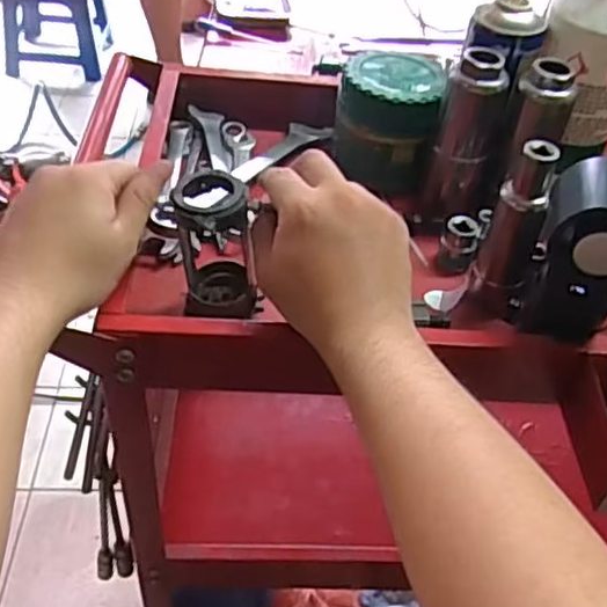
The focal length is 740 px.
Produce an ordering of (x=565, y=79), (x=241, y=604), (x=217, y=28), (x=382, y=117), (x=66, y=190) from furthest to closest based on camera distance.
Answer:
1. (x=217, y=28)
2. (x=241, y=604)
3. (x=382, y=117)
4. (x=565, y=79)
5. (x=66, y=190)

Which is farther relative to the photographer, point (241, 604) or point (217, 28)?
point (217, 28)

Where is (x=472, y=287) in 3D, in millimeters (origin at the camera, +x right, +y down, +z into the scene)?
(134, -13, 587)

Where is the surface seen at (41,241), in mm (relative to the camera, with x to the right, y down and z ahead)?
(-149, -35, 424)

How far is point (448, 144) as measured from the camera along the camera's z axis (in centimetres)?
62.6

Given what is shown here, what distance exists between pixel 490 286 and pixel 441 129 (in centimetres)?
14.7

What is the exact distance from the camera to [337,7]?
7.547ft

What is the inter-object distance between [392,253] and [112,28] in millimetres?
2254

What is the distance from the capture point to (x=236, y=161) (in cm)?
69.5

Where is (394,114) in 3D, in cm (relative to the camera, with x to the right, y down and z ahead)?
(7.9, -16.5, 63.9)

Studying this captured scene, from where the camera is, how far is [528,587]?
0.825 feet

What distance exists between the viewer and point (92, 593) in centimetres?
106.5

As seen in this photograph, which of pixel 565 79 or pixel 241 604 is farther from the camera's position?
pixel 241 604

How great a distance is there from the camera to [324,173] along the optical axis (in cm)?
46.2

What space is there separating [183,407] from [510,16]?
553 mm

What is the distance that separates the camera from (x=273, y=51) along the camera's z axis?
6.753 ft

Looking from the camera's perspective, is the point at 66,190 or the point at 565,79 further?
the point at 565,79

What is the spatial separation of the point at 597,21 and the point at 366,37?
5.567ft

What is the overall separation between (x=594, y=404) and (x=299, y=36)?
1864 mm

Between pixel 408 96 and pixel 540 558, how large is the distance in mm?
451

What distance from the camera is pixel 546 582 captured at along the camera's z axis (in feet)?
0.826

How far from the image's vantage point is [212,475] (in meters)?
0.821

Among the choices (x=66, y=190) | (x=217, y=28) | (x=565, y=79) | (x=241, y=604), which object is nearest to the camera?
(x=66, y=190)
